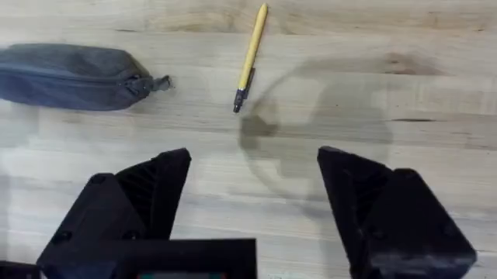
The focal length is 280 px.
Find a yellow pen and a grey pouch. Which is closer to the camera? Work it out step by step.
Yellow pen: pixel (247, 70), depth ≈ 37.5 cm
Grey pouch: pixel (56, 76), depth ≈ 33.3 cm
Comparison: 33.3 < 37.5
Closer to the camera: grey pouch
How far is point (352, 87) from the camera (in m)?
0.370
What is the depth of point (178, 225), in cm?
42.8
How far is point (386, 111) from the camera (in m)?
0.370
